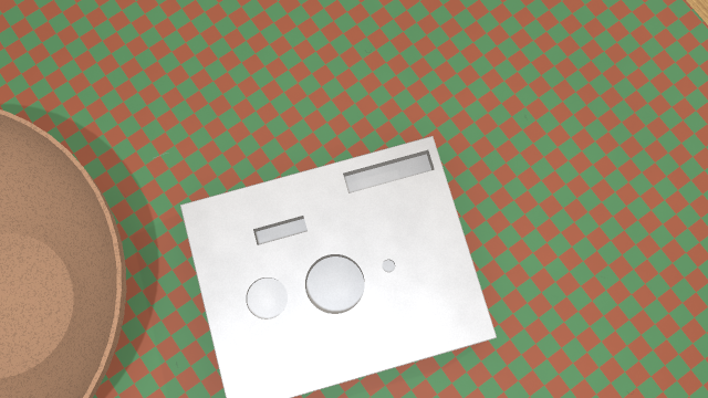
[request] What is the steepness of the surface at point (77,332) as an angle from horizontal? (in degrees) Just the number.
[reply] 43
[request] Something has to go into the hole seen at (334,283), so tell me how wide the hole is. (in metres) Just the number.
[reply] 0.033
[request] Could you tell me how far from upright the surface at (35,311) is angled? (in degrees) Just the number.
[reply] 90
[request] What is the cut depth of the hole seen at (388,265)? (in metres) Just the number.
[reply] 0.003
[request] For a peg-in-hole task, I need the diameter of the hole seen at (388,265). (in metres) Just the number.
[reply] 0.007
